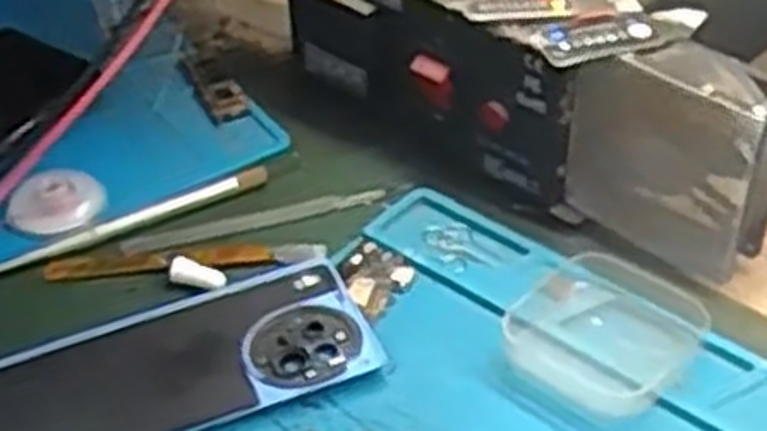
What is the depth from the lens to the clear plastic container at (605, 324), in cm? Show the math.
Edges: (518, 299), (678, 380)
Physical span parallel to the image plane ~ 6.9 cm
Span in the image = sqrt((678 - 518)**2 + (380 - 299)**2) = 179 px
Focal length ~ 1200 px
Depth = focal length * physical span / span in the image = 1200 * 6.9 / 179 = 46.3 cm
